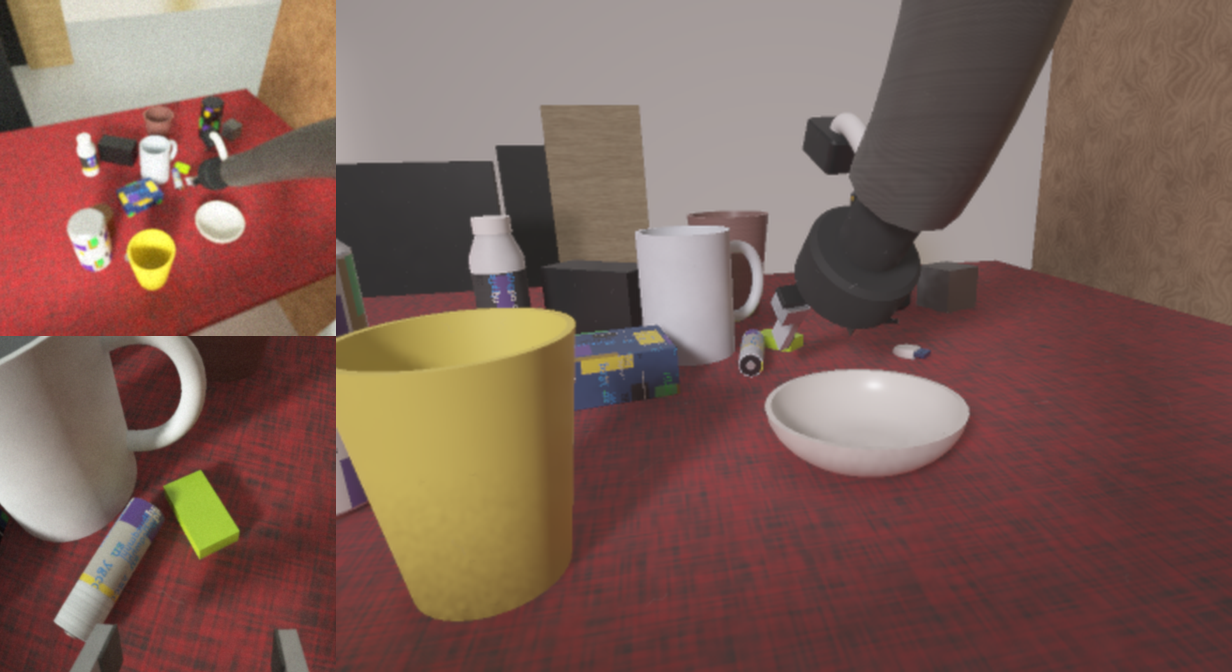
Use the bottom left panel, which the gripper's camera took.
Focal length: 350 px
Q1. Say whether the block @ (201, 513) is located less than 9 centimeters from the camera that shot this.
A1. no

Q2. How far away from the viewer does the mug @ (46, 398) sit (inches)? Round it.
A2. The mug @ (46, 398) sits about 4 inches away.

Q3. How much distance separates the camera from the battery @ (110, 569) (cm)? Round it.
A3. The depth is 14 centimeters.

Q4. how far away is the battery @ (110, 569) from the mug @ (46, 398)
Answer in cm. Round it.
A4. Looks like 7 centimeters.

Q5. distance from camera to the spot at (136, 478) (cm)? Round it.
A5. Roughly 18 centimeters from the viewpoint.

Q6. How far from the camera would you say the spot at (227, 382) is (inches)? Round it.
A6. 9 inches.

